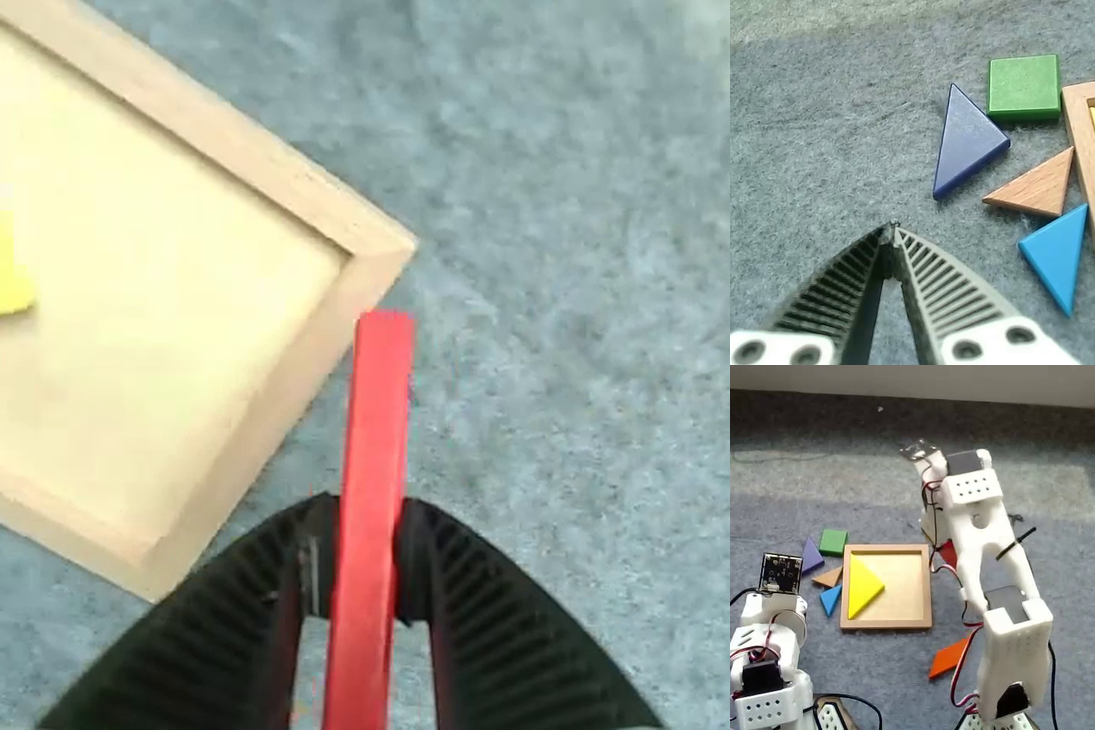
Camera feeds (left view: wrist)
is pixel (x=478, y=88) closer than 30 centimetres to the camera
yes

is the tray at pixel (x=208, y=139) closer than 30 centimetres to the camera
yes

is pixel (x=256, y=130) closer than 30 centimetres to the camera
yes

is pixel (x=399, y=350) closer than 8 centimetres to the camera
no

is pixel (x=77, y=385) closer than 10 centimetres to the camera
no

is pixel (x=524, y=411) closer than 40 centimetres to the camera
yes

